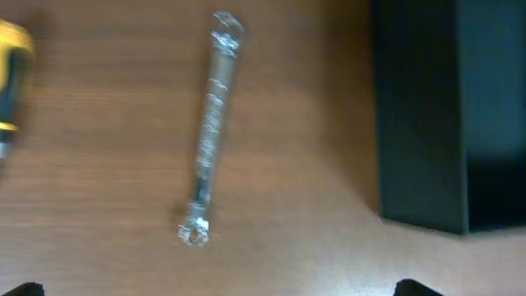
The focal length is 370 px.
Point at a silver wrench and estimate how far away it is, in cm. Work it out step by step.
Pixel: (227, 33)
Opposite edges: (190, 245), (230, 15)
Size in the image = sqrt((230 - 190)^2 + (245 - 15)^2) = 233 px
Physical size: about 17.4 cm
Distance from the camera = focal length * physical size / size in the image = 370 * 17.4 / 233 = 27.6 cm
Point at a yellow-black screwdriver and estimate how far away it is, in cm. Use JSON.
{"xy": [0, 58], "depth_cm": 21.9}
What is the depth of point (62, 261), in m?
0.254
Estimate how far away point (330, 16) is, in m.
0.286
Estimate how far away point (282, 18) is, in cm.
28.0
